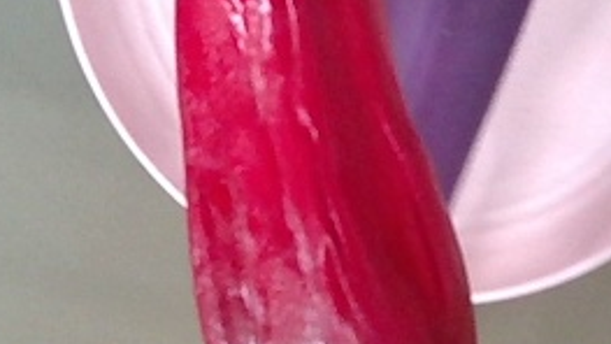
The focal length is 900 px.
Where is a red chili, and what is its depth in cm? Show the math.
Pixel: (331, 280)
Edges: (195, 296), (461, 265)
Size in pixels = √((461 − 195)² + (296 − 265)²) = 268 px
True size ≈ 3.5 cm
Distance from the camera = focal length × true size / size in pixels = 900 × 3.5 / 268 = 11.8 cm
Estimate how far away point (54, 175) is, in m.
0.328
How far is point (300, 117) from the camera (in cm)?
10.8
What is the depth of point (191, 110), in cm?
11.3
